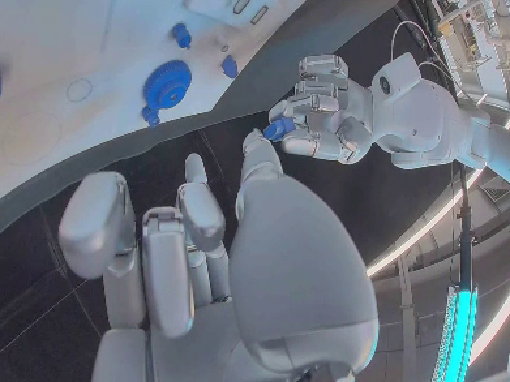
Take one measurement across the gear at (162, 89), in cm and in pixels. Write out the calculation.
True span ≈ 5.8 cm
Edges: (147, 105), (187, 66)
Span in the image = √((187 - 147)² + (105 - 66)²) = 56 px
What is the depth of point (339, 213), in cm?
93.5
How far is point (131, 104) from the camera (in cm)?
17.3
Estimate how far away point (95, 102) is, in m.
0.13
